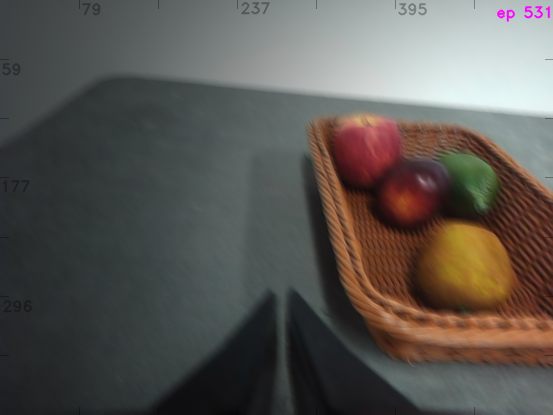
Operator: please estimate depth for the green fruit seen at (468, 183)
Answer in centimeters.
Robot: About 34.7 centimetres from the camera.
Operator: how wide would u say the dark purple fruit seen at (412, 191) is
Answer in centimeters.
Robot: It measures about 6.8 centimetres.
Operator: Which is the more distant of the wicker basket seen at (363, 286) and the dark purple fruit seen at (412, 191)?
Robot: Looks like the dark purple fruit.
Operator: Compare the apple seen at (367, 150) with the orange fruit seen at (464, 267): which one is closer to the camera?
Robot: That's the orange fruit.
